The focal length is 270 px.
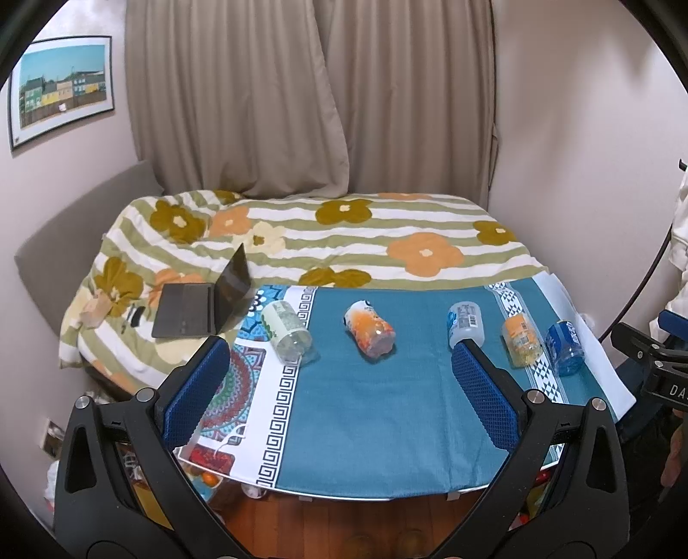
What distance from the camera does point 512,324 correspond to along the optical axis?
1.262 ft

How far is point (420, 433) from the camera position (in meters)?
0.301

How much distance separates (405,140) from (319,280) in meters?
0.998

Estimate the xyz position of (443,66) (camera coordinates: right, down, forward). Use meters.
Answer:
(0.557, -1.090, 1.090)

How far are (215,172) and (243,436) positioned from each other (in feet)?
4.983

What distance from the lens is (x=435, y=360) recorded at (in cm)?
40.1

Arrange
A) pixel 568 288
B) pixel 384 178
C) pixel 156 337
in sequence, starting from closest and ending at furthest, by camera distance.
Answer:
pixel 156 337
pixel 568 288
pixel 384 178

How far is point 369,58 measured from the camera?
42.43 inches

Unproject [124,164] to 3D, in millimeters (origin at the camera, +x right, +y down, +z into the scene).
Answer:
(-1330, -601, 1117)

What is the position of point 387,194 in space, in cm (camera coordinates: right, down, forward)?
(25.2, -39.0, 143.9)

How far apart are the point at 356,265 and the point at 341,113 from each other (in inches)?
33.95

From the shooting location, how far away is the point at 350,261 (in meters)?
0.963

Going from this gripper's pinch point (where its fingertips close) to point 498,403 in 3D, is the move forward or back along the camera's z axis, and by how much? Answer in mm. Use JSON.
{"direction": "back", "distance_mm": 61}

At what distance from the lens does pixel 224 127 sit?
1.262 metres

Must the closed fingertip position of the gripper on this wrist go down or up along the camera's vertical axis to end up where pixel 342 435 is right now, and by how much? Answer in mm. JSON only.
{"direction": "down", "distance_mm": 201}

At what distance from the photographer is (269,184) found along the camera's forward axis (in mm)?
1510

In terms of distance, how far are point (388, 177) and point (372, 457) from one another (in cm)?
148.3

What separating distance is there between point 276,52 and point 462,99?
1068mm

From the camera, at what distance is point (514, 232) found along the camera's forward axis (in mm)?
1214

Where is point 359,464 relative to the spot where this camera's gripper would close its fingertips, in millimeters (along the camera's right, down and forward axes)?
(22, 225, 141)

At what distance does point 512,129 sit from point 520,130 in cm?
7.5

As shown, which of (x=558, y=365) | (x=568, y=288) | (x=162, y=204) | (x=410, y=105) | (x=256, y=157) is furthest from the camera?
(x=256, y=157)

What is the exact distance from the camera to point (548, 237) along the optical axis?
3.089 feet

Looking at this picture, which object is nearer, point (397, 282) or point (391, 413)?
point (391, 413)

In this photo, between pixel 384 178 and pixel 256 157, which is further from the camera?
pixel 384 178

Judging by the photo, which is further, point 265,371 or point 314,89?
point 314,89

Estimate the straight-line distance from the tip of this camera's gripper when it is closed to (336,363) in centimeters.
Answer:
30.8
